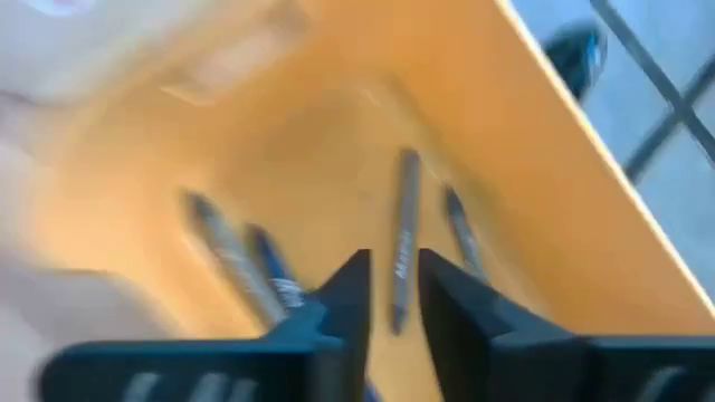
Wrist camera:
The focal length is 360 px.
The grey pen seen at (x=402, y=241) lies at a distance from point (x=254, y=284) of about 7.4 cm.
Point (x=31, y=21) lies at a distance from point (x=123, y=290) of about 11.8 cm.
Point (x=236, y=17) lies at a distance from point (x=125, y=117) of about 6.8 cm.
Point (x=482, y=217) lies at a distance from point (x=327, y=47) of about 11.9 cm.
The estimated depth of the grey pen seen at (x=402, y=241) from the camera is 18.3 cm.
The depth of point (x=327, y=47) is 17.8 cm.
